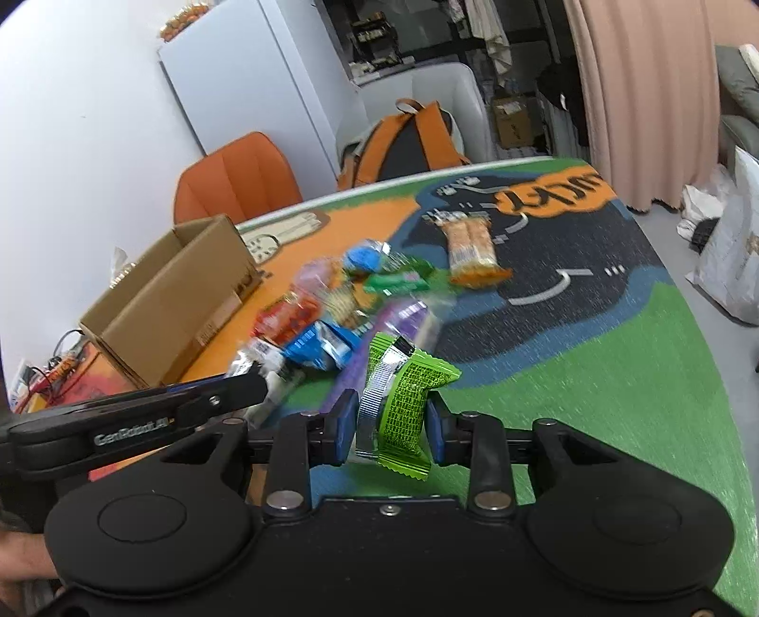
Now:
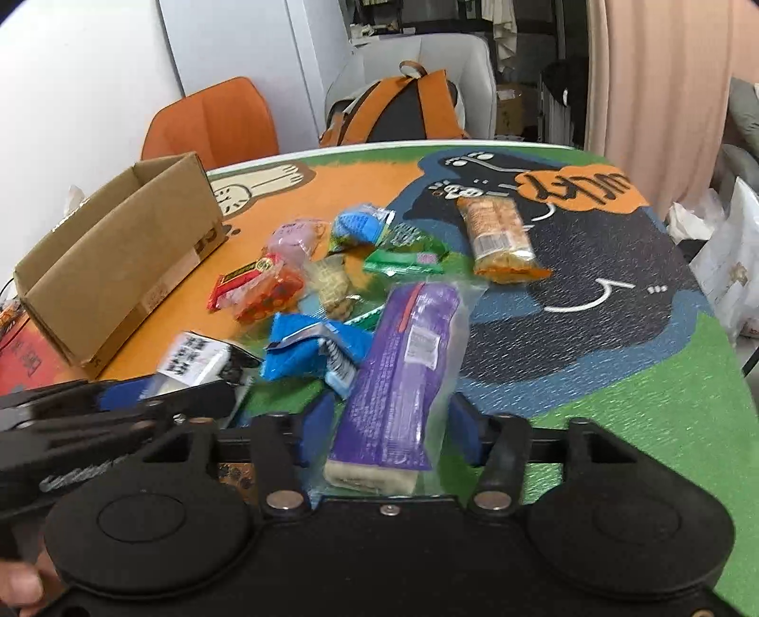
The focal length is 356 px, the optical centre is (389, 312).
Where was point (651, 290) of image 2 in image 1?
[609, 271]
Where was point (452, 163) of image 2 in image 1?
[442, 191]
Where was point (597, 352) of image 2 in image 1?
[552, 330]
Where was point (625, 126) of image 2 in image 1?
[624, 120]
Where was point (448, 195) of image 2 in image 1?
[438, 221]
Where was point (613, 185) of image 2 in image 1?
[585, 185]
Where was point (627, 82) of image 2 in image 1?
[617, 75]
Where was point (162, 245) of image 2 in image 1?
[208, 291]
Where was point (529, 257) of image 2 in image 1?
[492, 262]
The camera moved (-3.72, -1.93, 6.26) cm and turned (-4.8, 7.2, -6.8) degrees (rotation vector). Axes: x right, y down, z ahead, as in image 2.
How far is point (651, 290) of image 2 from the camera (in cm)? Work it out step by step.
Match in image 1: (609, 271)
Lens distortion: too large to triangulate
Depth by eye ≈ 20.5 cm
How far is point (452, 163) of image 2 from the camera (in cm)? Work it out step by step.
Match in image 1: (442, 191)
Lens distortion: too large to triangulate
Depth by eye ≈ 39.2 cm
